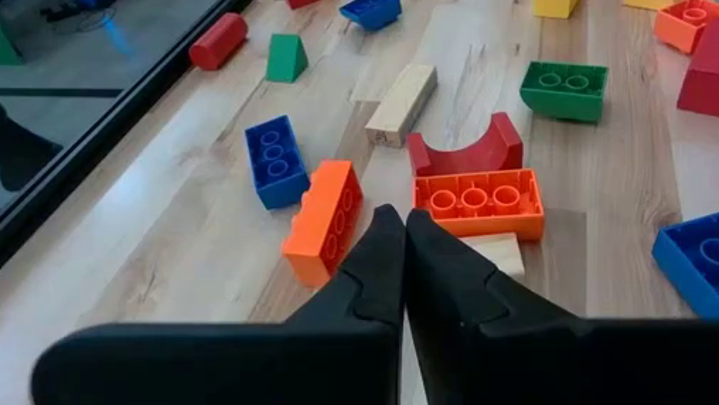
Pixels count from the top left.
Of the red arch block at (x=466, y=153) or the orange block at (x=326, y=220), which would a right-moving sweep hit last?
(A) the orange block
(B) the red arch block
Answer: B
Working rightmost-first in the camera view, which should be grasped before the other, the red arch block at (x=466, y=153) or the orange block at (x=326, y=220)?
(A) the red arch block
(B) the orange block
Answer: A
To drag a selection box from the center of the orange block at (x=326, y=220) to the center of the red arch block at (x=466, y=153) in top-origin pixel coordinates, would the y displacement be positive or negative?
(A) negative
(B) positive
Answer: A
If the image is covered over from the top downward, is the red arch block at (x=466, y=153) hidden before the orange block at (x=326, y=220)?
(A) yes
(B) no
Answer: A
